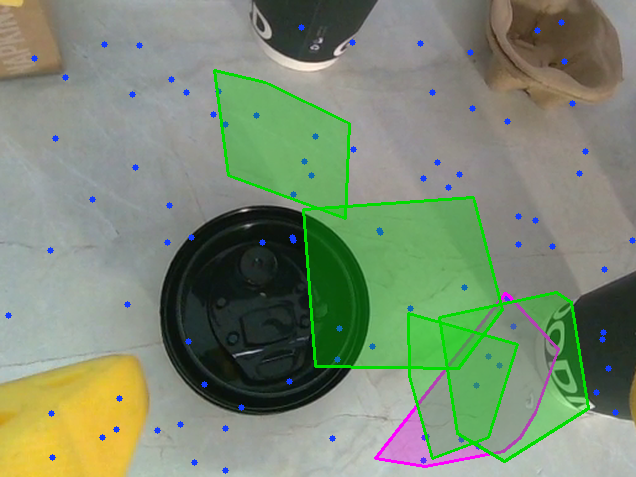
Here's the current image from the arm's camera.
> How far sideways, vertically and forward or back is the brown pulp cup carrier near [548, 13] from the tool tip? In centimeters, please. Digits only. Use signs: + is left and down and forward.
-12.4, -3.9, 32.2
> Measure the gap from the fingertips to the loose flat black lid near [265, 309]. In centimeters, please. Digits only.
14.4
